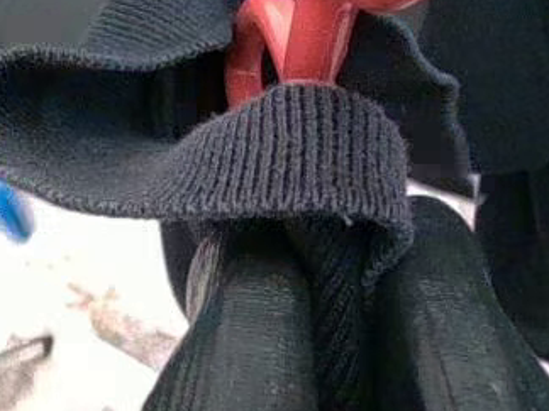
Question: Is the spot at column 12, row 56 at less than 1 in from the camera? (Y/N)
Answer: N

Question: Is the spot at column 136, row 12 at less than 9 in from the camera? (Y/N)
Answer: Y

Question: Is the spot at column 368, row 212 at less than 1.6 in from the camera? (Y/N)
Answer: N

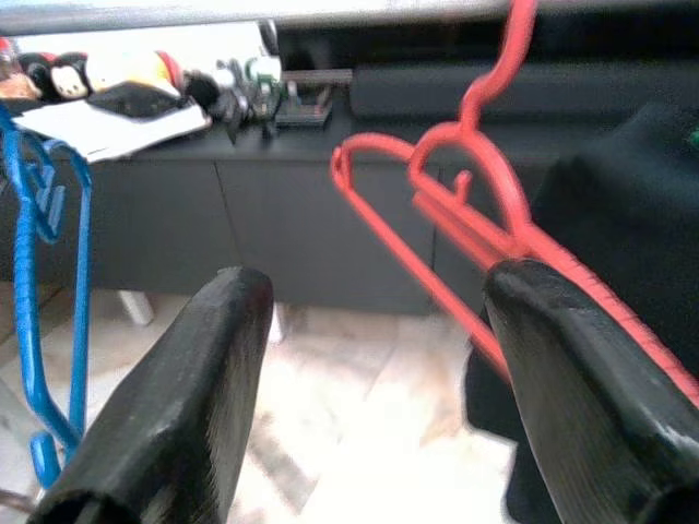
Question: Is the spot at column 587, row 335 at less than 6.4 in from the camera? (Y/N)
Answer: Y

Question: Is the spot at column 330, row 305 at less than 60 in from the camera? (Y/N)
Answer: Y

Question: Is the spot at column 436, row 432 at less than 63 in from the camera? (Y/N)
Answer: Y

